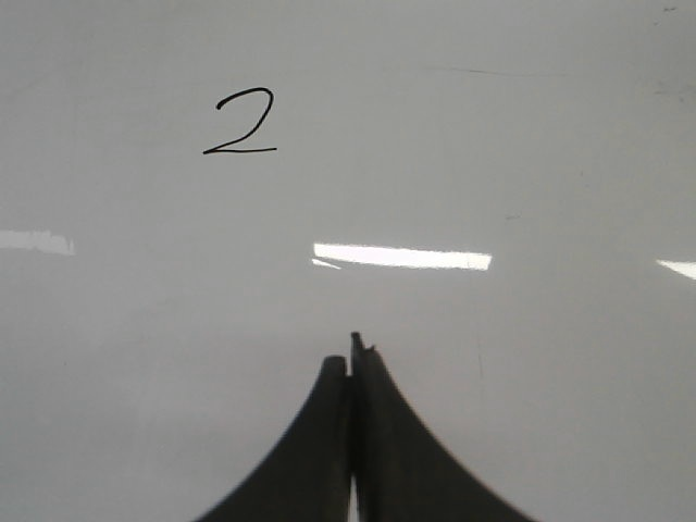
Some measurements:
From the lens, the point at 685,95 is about 354mm away.
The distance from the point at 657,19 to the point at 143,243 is 373mm.
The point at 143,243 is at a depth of 356mm.
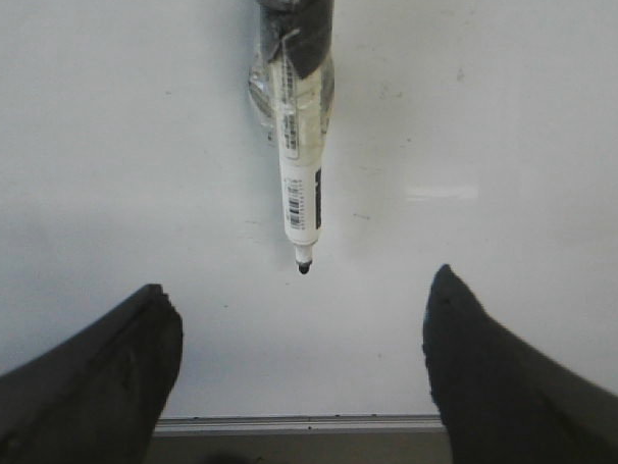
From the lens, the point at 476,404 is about 93mm away.
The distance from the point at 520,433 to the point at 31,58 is 179mm.
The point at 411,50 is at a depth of 171mm.
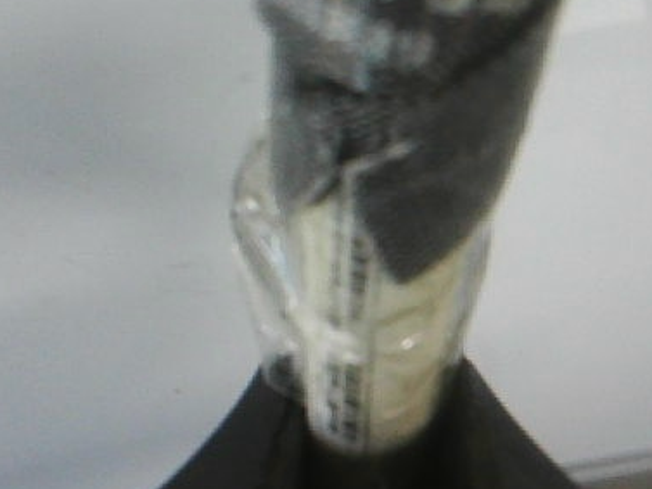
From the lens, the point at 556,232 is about 212mm away.
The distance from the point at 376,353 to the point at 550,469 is 23mm.
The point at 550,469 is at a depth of 89mm.
